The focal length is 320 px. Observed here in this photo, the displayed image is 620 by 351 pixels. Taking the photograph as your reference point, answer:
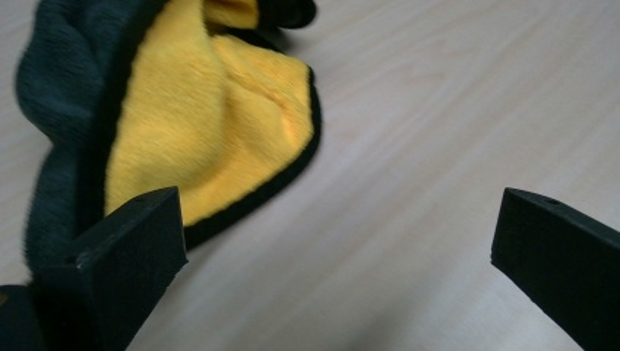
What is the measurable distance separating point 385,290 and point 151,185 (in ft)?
0.380

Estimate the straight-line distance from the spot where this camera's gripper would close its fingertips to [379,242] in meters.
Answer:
0.054

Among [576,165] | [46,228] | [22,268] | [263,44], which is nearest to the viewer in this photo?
[46,228]

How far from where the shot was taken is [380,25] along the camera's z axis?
9.50 inches

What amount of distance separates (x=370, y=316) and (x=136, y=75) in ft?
0.483

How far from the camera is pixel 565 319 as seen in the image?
0.069m

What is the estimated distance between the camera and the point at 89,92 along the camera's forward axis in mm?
143

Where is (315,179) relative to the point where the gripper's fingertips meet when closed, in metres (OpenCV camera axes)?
(-0.007, -0.006, 0.060)

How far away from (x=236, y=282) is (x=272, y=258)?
0.78 inches

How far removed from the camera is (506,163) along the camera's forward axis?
17.6 centimetres

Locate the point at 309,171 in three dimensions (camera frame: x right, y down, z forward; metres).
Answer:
(-0.001, -0.002, 0.176)

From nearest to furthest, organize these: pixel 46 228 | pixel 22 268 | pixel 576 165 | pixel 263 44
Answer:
pixel 46 228 < pixel 22 268 < pixel 576 165 < pixel 263 44

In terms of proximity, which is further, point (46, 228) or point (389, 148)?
point (389, 148)

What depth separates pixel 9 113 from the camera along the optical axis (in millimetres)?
204

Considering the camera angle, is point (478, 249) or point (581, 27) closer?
point (478, 249)

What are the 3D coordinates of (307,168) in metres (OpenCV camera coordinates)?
(-0.001, -0.004, 0.177)

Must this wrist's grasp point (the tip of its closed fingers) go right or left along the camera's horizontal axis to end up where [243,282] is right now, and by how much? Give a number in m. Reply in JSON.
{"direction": "left", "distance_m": 0.040}

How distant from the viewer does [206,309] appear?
0.461 ft

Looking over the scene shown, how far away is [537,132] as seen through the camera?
186 millimetres

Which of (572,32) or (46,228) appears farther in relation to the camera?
(572,32)

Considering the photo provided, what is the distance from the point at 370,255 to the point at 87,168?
132 mm

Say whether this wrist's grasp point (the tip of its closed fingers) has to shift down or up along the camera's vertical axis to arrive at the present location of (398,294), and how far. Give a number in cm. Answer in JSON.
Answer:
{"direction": "down", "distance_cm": 4.6}

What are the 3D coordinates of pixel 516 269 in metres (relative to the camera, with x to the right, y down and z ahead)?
(0.053, 0.024, 0.080)

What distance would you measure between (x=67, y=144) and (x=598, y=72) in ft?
1.035

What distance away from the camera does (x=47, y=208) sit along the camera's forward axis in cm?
13.3

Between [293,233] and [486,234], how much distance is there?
95 millimetres

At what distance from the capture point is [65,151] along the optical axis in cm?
14.6
